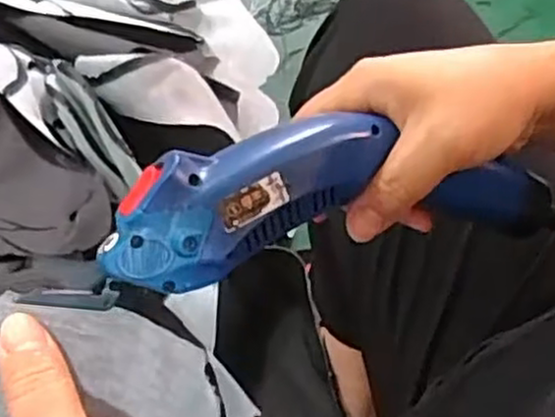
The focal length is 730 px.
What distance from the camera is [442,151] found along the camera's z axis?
0.308 metres

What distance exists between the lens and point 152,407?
0.315m

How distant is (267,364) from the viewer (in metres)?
0.686

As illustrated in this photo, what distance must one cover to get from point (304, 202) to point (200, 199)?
0.044 meters

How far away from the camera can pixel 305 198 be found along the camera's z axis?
0.298m

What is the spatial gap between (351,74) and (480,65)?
0.190ft

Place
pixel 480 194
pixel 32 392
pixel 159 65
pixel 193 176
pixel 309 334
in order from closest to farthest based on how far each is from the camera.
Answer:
pixel 32 392
pixel 193 176
pixel 480 194
pixel 309 334
pixel 159 65

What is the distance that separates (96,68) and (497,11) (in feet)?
1.969

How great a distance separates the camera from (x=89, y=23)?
2.965 feet

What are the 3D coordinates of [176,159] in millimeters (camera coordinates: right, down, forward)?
(-40, -19, 287)

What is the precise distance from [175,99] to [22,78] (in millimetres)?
160

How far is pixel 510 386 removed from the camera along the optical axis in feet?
1.086

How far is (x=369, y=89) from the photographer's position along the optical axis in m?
0.326

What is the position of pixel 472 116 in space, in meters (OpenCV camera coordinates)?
(0.084, -0.039, 0.309)

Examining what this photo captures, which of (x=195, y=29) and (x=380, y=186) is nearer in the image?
(x=380, y=186)

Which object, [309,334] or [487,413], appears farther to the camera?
[309,334]

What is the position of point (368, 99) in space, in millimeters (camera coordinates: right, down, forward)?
(41, -49, 326)

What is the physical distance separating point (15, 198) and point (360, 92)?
451 mm

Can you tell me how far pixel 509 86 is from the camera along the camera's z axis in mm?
315

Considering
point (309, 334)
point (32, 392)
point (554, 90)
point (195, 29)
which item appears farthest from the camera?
point (195, 29)

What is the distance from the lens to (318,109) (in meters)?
0.332

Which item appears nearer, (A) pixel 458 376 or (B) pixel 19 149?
(A) pixel 458 376

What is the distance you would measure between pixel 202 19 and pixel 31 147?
14.17 inches
